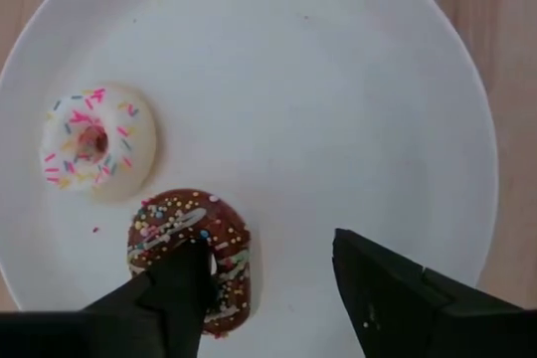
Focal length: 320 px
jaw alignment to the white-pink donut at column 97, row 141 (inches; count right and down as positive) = [-3, -1]
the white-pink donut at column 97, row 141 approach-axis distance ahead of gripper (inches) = 2
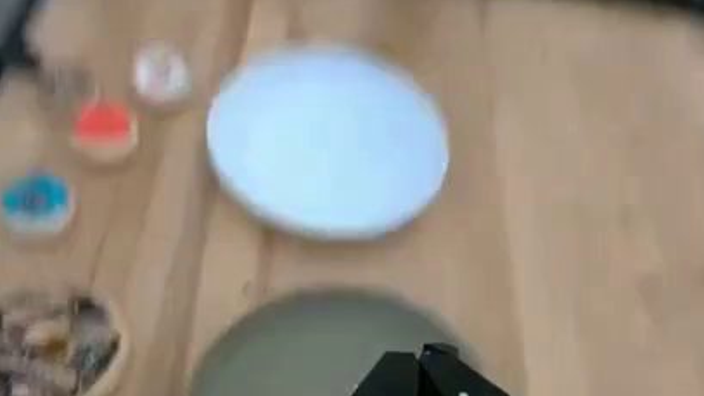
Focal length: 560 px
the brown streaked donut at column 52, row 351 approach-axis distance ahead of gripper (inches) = 7
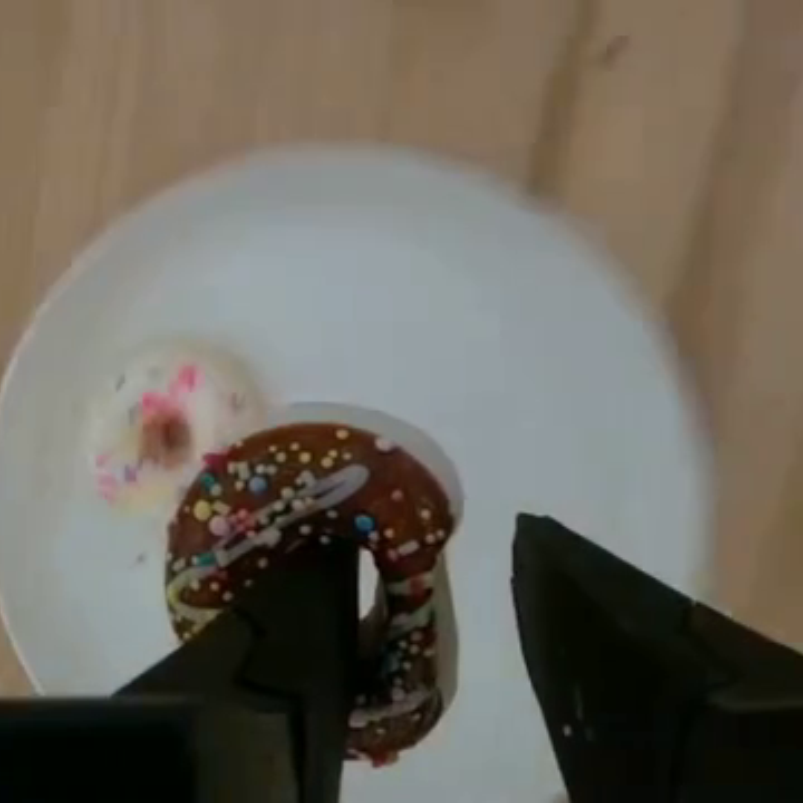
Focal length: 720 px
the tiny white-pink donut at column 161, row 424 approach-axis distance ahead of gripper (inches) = 4
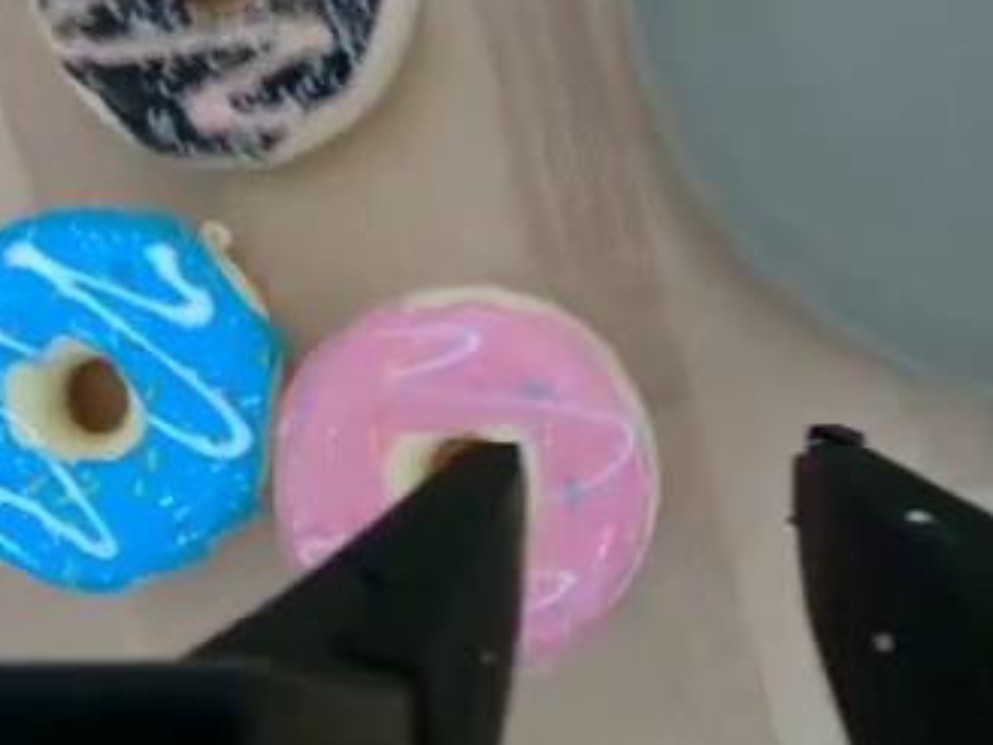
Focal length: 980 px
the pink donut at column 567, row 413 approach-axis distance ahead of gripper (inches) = 3
